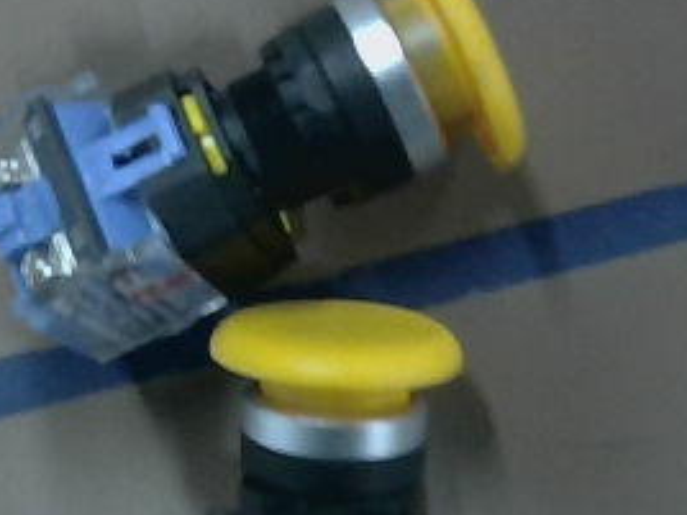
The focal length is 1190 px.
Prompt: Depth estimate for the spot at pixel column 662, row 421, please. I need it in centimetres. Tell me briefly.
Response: Looking through the camera, the spot at pixel column 662, row 421 is about 20.5 cm away.

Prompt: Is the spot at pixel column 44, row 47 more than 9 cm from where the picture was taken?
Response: Yes

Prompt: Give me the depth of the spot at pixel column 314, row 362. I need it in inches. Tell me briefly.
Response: The camera is separated from the spot at pixel column 314, row 362 by 6.5 in.

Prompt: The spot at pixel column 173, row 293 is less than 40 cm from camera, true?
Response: Yes

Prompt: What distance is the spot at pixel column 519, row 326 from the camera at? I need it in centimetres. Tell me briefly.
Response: The spot at pixel column 519, row 326 is at a depth of 20.5 cm.

